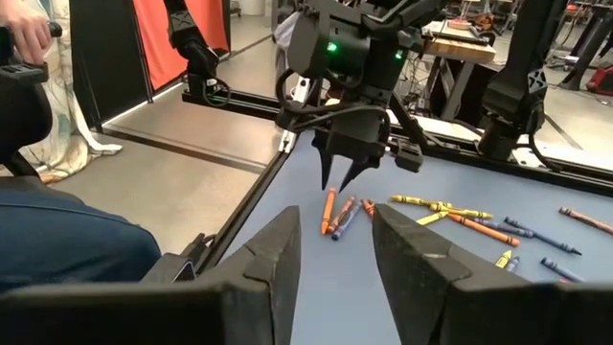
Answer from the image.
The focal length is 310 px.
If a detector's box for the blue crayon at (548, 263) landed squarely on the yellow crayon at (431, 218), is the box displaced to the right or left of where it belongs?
left
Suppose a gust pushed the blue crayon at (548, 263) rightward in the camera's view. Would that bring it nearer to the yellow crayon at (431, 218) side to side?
no
